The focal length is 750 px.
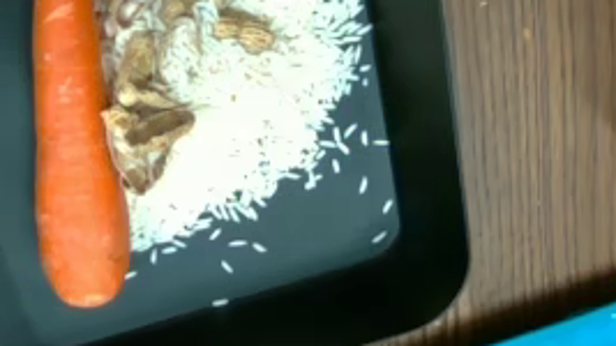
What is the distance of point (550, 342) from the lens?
0.344 meters

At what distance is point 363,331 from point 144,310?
8.4 cm

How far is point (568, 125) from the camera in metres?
0.314

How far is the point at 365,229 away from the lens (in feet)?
0.984

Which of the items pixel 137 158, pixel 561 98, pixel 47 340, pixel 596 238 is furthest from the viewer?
pixel 596 238

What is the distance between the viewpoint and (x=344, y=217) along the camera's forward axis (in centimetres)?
29.5

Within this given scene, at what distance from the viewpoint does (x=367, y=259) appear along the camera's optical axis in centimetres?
30.3

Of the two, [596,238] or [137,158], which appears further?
[596,238]

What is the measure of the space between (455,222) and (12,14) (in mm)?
168

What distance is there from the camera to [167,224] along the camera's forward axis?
27.3 cm

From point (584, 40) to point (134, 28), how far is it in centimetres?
17.6

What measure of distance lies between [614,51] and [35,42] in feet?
0.723

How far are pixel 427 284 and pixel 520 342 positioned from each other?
70mm

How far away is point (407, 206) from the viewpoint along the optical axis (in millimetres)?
296

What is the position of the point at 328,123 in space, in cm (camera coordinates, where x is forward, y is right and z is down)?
(28.0, 0.7, -1.8)

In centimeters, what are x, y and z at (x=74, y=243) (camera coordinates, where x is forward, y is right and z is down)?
(23.9, -7.6, 2.3)

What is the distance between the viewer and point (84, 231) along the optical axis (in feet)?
0.782

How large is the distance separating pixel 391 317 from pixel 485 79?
0.322ft

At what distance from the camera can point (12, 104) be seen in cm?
24.8

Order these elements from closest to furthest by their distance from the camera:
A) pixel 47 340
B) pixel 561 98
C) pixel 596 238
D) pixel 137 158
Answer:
pixel 137 158, pixel 47 340, pixel 561 98, pixel 596 238

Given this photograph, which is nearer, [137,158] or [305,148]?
[137,158]

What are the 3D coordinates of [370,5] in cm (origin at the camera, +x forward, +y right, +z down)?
(27.1, 2.1, -5.9)
